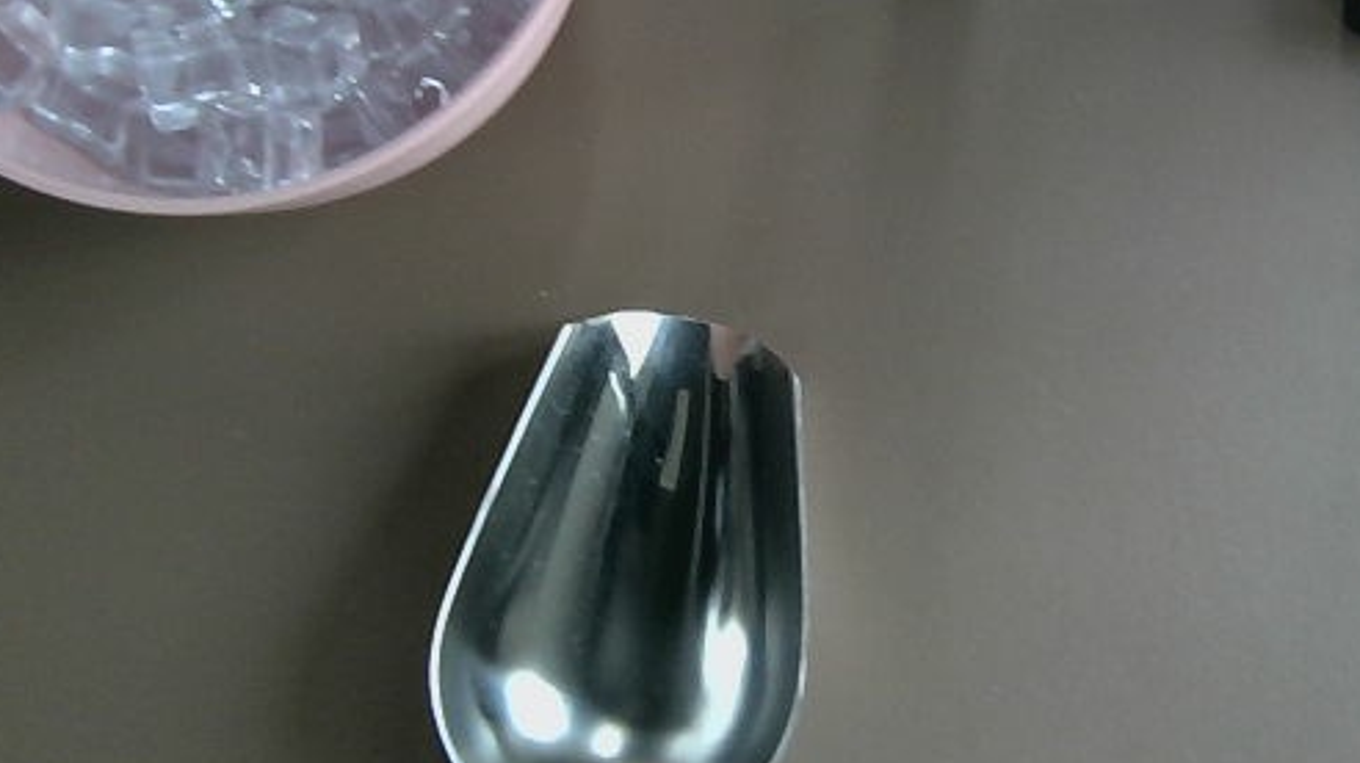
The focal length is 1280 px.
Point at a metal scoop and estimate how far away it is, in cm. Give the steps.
Pixel: (615, 673)
Opposite edges: (435, 641), (803, 641)
Apparent size = 803 - 435 = 368 px
Actual size: about 9.8 cm
Depth = focal length * actual size / apparent size = 1280 * 9.8 / 368 = 34.1 cm
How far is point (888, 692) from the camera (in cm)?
37.6
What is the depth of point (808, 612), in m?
0.347
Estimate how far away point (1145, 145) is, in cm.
39.9
